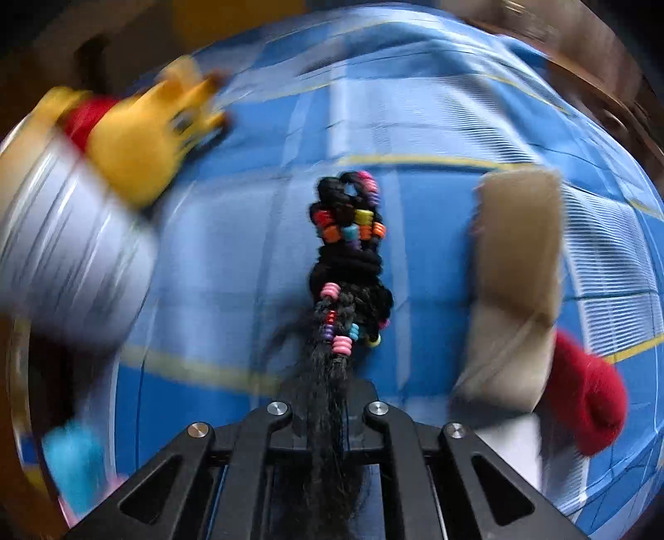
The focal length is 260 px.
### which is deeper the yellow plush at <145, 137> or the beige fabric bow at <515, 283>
yellow plush

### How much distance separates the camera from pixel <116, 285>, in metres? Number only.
0.130

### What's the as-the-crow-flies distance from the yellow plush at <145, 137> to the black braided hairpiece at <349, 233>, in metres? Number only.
0.169

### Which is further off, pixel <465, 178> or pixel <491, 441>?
pixel <465, 178>

